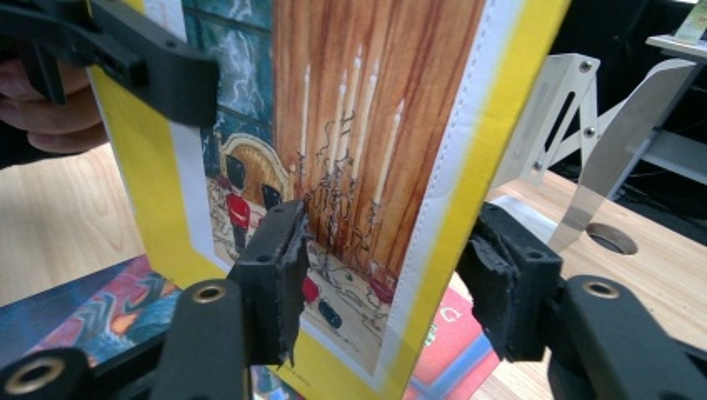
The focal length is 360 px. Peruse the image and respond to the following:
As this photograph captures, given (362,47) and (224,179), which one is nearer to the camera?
(362,47)

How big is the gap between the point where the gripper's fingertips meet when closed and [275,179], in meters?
0.04

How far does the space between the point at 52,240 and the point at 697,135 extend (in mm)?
2105

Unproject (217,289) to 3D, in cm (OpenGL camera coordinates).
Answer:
(-2.5, -1.7, -6.7)

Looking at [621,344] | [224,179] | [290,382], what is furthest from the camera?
[290,382]

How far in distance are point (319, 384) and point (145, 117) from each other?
4.78 inches

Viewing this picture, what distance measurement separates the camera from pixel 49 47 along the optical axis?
12.3 centimetres

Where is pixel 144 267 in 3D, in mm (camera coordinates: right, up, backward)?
(-114, -37, -197)

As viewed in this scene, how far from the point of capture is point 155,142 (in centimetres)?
14.5

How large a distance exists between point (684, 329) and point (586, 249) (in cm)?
9.2

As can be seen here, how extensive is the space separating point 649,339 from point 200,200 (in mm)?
142

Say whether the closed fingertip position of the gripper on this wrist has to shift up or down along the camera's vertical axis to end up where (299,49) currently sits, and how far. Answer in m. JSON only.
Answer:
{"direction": "up", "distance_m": 0.045}

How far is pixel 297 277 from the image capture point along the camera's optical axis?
0.262 feet

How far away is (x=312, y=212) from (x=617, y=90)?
1.80 meters

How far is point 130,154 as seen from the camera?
15.9 cm

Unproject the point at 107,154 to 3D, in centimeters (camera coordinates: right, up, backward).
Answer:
(-24.8, 4.6, -36.4)

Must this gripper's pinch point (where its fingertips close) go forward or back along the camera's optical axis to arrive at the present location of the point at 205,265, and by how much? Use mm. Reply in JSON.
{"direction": "forward", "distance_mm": 52}

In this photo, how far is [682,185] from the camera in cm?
169.3

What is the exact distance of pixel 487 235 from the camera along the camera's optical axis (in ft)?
0.28

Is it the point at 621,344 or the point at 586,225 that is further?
the point at 586,225

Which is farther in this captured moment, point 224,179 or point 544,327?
point 224,179

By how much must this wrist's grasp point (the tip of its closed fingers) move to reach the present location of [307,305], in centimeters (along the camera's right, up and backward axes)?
(-2.3, -2.7, -0.1)

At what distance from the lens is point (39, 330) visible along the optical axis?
161 mm

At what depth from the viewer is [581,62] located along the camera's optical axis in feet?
1.06

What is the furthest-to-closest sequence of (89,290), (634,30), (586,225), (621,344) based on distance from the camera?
1. (634,30)
2. (586,225)
3. (89,290)
4. (621,344)

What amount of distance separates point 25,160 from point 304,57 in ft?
0.63

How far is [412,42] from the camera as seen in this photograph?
7.7 cm
